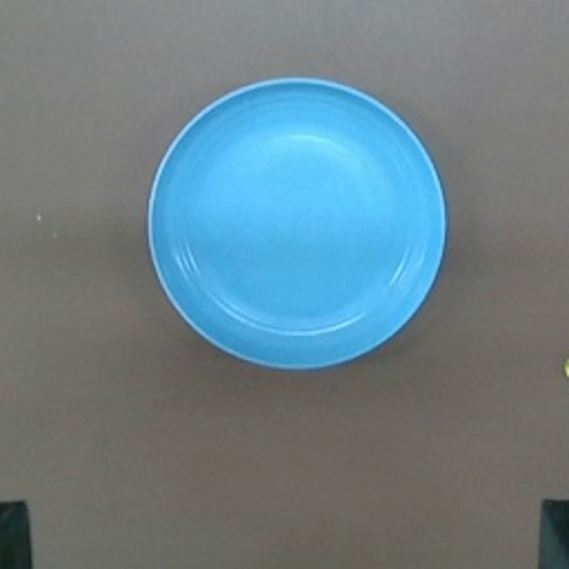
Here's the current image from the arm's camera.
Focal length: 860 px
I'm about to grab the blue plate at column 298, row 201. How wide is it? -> 19.6 cm
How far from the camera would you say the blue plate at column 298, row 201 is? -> 59.4 cm
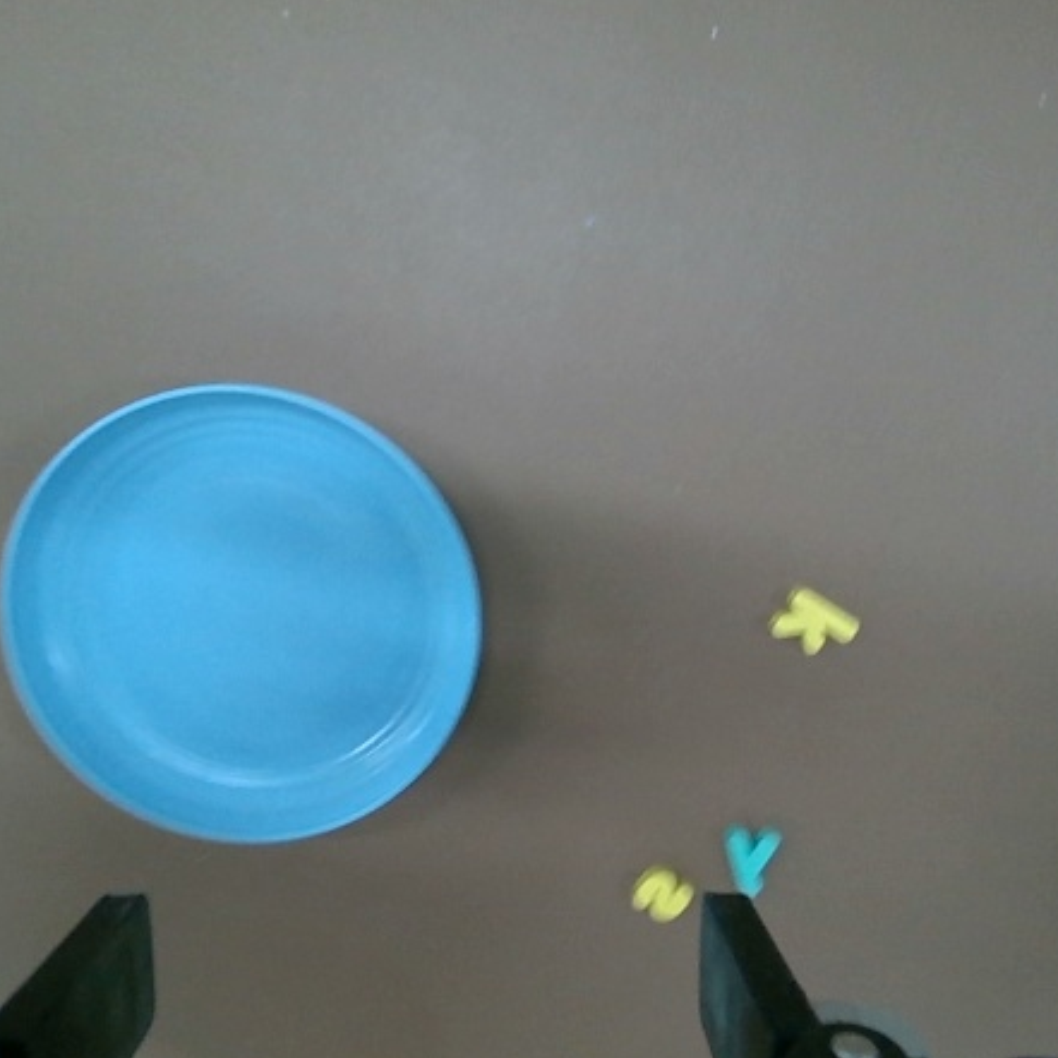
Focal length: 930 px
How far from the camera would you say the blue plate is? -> 40.5 cm
